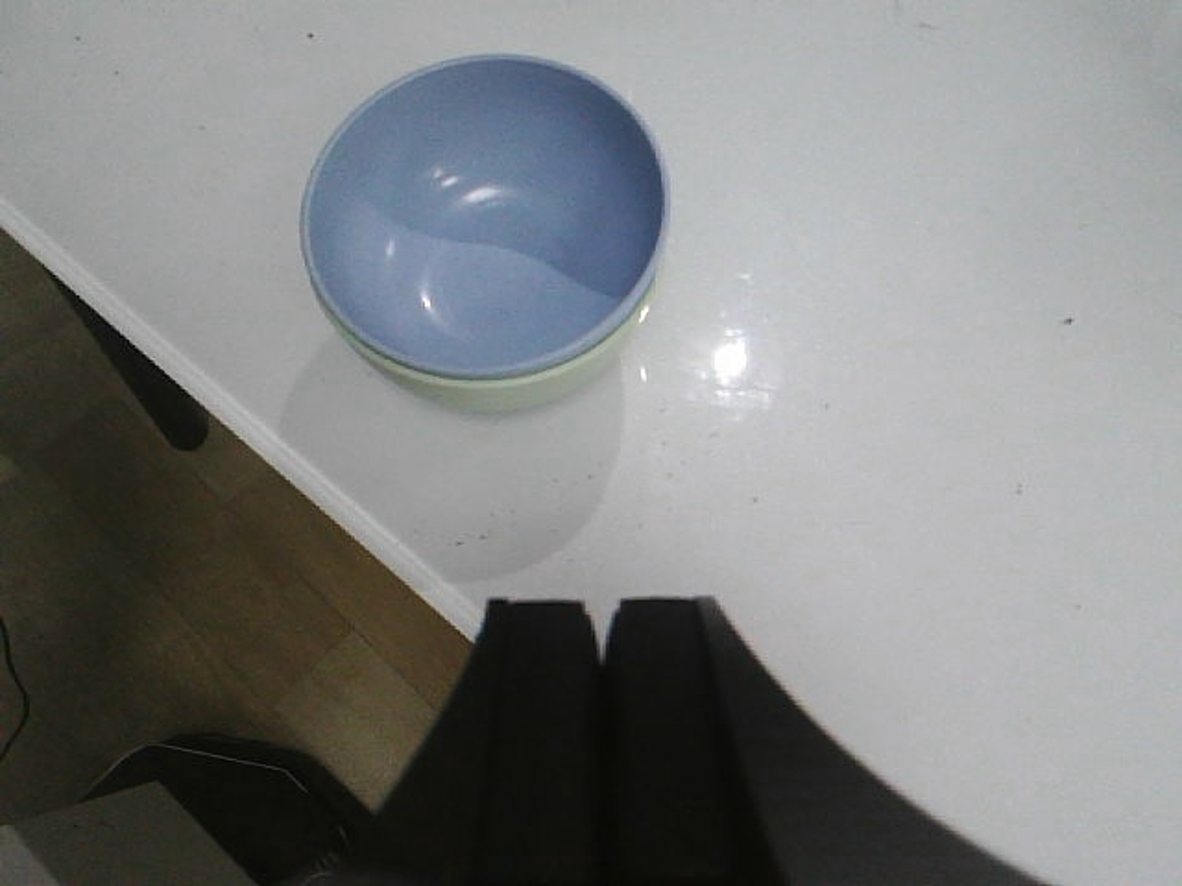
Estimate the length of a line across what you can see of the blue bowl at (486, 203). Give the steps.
Real size ~ 13.2 cm
Opposite edges: (301, 217), (665, 217)
Size in pixels = 665 - 301 = 364 px
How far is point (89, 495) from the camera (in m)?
1.22
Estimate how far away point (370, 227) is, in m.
0.36
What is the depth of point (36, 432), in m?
1.26
